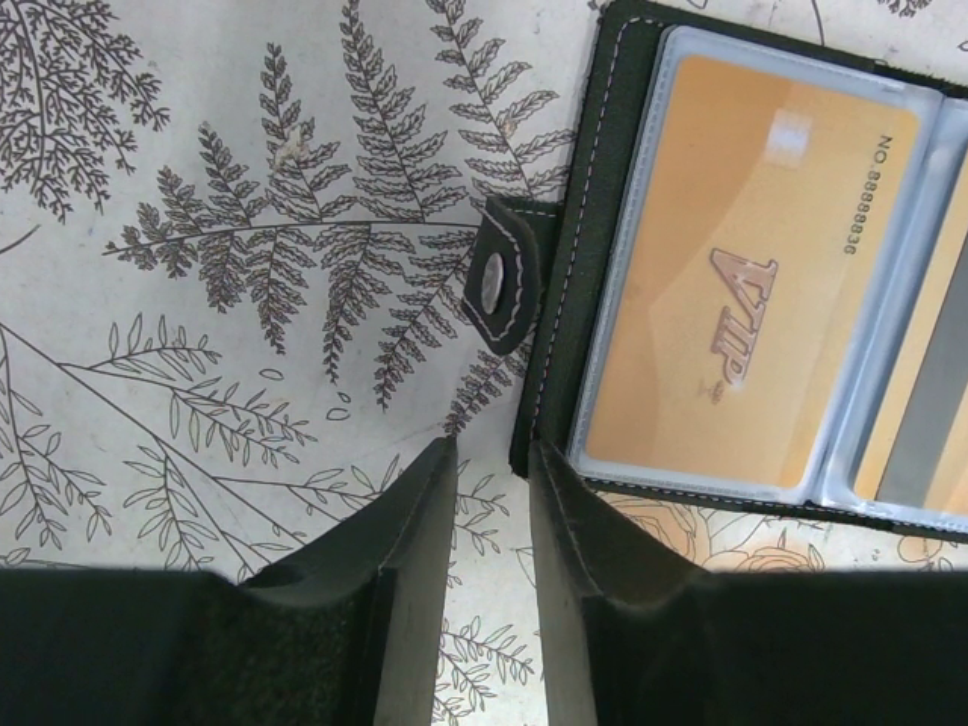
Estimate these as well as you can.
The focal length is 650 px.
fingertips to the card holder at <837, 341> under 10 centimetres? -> yes
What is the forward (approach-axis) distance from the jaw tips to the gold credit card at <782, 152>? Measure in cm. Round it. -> Counting only the direction the gripper points, the gold credit card at <782, 152> is ahead of the jaw tips by 4 centimetres.
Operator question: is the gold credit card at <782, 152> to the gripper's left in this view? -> no
